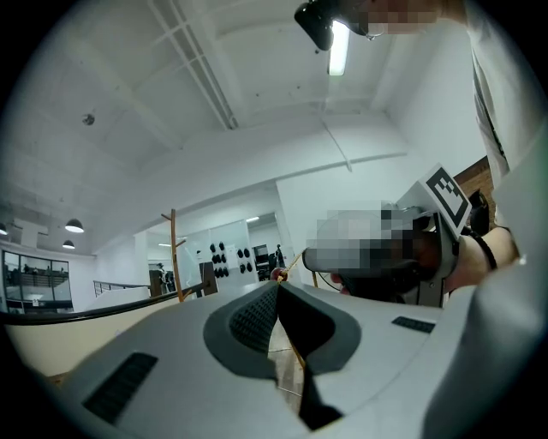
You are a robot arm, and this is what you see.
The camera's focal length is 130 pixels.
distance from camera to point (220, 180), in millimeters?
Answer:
Point (220, 180) sits about 1812 millimeters away.
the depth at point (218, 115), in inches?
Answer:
I'd say 65.5 inches.
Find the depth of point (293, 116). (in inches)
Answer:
That's 75.1 inches.
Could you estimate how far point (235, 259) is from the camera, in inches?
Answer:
About 140.2 inches.
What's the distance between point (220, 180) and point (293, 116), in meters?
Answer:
Somewhere around 1.665 meters.
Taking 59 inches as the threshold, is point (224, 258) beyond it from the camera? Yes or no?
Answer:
yes
